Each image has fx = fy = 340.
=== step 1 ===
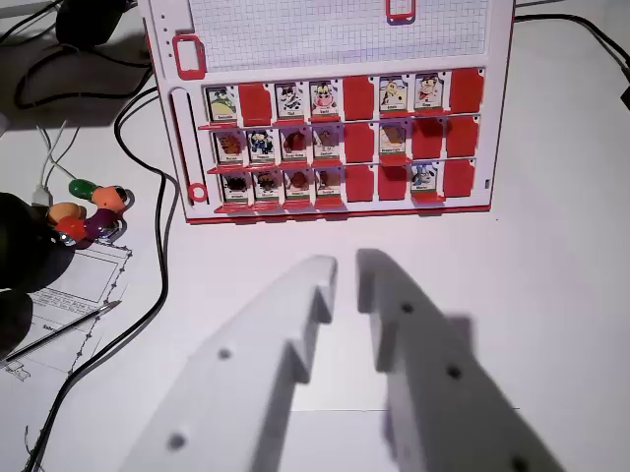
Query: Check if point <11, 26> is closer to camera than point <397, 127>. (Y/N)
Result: N
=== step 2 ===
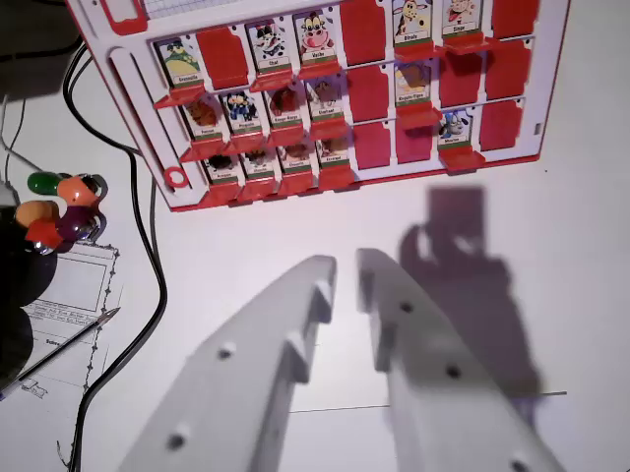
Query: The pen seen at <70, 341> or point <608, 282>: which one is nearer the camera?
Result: Point <608, 282>
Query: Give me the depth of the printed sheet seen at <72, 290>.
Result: About 307 millimeters
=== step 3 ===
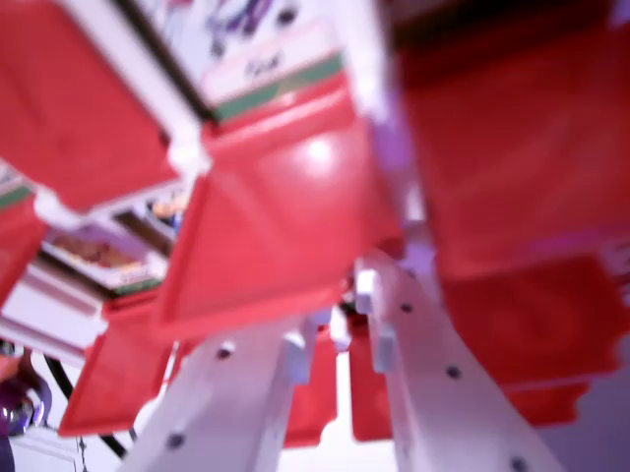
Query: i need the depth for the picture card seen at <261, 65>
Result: About 53 millimeters
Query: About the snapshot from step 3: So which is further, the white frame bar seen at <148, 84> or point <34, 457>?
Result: Point <34, 457>
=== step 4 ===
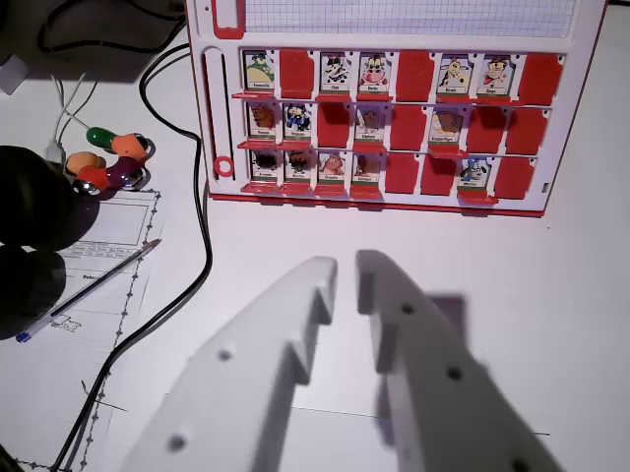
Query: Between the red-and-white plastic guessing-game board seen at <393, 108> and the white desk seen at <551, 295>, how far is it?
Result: About 202 millimeters
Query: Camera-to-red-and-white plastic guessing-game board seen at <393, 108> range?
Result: About 280 millimeters
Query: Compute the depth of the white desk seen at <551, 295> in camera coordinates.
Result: About 282 millimeters
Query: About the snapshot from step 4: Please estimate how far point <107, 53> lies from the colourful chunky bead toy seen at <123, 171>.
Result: About 188 millimeters
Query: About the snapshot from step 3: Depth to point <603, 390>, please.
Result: About 107 millimeters
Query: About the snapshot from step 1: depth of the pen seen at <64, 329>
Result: About 317 millimeters
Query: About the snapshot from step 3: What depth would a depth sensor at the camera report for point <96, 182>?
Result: About 60 millimeters
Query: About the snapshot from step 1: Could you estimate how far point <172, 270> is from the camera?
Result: About 338 millimeters
